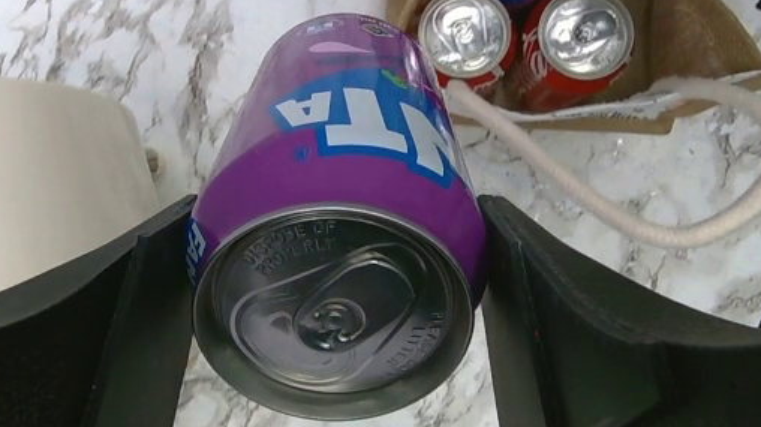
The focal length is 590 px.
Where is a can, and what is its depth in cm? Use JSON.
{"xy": [336, 219], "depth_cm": 10.5}
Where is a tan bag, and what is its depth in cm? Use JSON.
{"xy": [703, 17], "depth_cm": 31.4}
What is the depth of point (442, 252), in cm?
10.7
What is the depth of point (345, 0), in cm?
47.0
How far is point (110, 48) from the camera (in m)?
0.484
